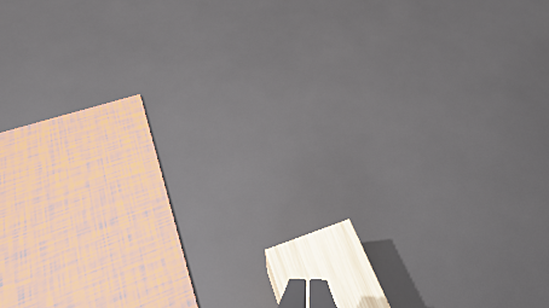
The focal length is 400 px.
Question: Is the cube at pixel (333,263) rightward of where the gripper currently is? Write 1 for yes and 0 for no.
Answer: 1

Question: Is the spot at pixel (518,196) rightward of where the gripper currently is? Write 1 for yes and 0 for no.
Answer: 1

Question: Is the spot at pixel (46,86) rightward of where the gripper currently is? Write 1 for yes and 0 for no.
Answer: 0

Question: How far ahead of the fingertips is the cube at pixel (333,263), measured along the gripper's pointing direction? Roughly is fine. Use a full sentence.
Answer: Depth-wise, along the approach, the cube at pixel (333,263) lies in front of the fingers by 4 cm.

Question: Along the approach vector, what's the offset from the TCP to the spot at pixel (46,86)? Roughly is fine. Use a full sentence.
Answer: The fingertips would draw even with the spot at pixel (46,86) after a forward move of 14 cm.

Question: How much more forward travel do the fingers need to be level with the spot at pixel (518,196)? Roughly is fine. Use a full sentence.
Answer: For the fingertips to be even with the spot at pixel (518,196), the arm must advance 11 cm.

